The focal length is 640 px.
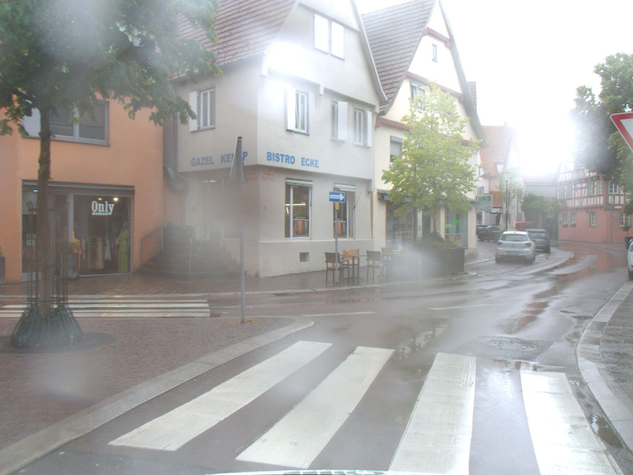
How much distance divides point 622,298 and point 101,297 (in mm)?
12398

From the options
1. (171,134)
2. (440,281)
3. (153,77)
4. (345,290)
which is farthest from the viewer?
(171,134)

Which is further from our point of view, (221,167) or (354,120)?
(354,120)

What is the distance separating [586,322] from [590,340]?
2.35 meters

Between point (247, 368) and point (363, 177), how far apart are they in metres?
18.7

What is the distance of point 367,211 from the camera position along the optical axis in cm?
2609

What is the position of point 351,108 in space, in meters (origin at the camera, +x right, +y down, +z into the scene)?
(1.34, -4.74, 24.61)

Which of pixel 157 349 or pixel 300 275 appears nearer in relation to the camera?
pixel 157 349

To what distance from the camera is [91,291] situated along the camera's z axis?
54.2ft

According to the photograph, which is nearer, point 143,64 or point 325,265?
point 143,64

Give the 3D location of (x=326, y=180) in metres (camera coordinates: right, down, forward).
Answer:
(0.37, -2.00, 23.61)

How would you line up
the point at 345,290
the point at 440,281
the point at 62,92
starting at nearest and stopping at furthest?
the point at 62,92, the point at 345,290, the point at 440,281

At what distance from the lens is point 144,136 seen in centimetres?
2175

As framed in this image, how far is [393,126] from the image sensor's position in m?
28.3

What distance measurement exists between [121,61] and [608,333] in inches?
314

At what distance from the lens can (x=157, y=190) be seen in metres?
22.1

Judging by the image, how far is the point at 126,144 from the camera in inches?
836

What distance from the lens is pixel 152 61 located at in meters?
8.03

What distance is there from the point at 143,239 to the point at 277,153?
5444 mm

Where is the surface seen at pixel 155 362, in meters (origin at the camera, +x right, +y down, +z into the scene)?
(-1.83, 1.35, 7.19)

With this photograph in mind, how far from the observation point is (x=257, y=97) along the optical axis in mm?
20183

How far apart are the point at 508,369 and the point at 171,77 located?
5.23 meters

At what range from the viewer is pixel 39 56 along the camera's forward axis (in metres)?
7.66
